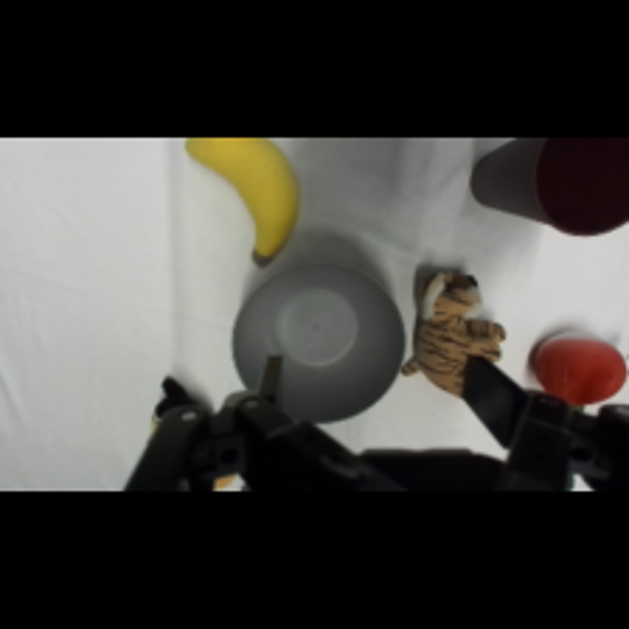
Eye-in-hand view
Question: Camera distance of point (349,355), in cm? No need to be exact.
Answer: 40

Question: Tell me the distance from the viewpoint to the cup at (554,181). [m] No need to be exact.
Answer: 0.32

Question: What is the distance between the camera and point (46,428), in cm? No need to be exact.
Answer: 44

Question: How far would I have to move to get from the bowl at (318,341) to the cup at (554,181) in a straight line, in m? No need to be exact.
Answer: 0.28

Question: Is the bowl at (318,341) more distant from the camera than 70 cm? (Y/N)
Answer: N.

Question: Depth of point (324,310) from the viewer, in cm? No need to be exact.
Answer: 39

